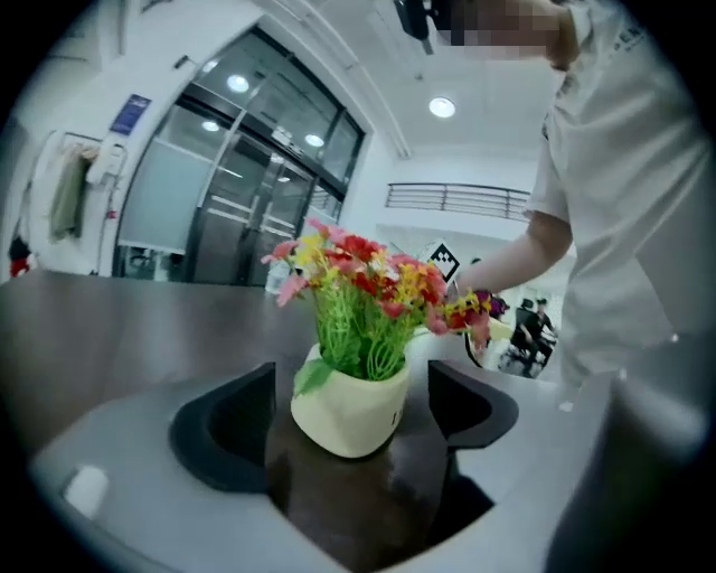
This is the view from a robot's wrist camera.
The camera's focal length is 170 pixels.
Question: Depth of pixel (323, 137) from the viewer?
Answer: 2823 millimeters

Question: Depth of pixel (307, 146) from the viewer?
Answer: 2613 millimeters

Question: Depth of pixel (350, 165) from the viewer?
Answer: 3648 millimeters

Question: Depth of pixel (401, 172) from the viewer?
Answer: 4444 millimeters

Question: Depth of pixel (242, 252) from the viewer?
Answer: 2230 millimeters

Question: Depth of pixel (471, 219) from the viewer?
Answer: 3407 millimeters

